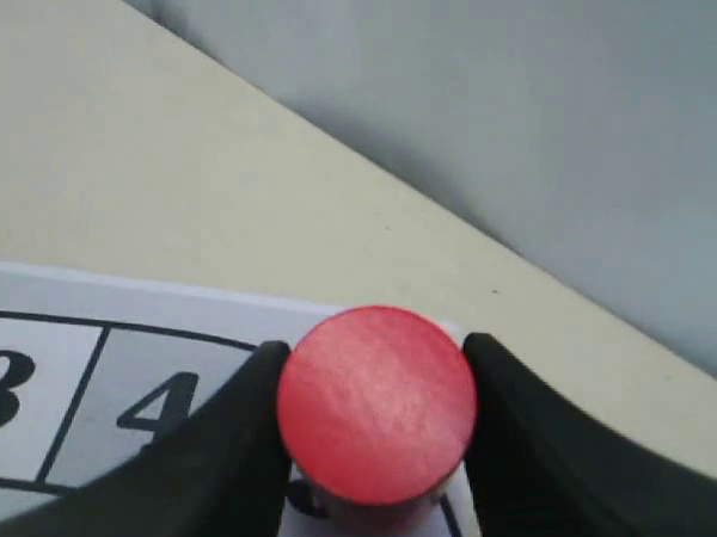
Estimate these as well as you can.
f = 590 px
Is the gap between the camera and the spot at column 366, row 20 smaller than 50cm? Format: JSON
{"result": true}

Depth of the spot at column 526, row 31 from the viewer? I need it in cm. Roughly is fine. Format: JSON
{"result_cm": 18}

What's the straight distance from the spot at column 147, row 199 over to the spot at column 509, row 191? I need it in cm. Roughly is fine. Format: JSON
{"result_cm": 14}

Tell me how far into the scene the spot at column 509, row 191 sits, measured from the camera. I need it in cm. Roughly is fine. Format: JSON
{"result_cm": 22}

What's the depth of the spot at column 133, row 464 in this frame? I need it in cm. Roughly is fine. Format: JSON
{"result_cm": 7}

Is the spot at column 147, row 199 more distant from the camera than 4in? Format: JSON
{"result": true}

